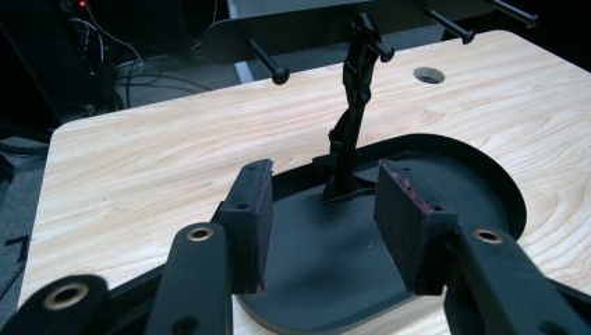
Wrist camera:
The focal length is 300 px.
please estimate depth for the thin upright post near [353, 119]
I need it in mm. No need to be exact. About 228 mm.
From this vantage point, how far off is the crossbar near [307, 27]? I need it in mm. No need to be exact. About 176 mm.
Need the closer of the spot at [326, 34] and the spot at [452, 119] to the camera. The spot at [326, 34].
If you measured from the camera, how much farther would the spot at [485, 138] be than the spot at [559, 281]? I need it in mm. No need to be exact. About 121 mm.
